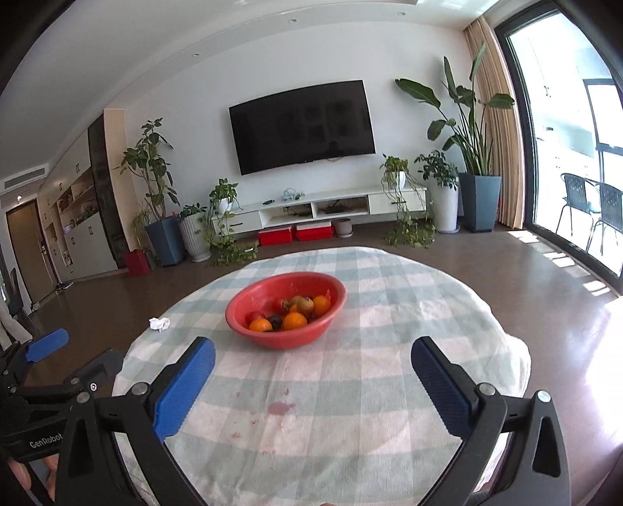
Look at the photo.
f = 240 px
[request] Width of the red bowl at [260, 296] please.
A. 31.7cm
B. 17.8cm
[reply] B.
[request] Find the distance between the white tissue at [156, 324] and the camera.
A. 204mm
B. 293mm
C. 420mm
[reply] C.
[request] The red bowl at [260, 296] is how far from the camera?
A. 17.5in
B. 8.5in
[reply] A.
